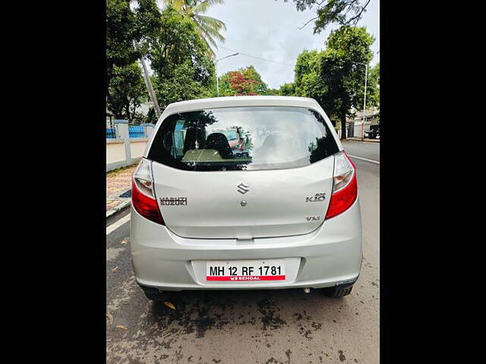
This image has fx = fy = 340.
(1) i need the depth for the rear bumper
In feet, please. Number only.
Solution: 7
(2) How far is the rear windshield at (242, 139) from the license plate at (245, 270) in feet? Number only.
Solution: 3
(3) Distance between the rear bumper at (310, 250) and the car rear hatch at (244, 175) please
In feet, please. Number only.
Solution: 2
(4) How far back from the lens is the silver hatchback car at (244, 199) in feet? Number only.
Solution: 7
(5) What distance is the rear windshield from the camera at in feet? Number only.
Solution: 8
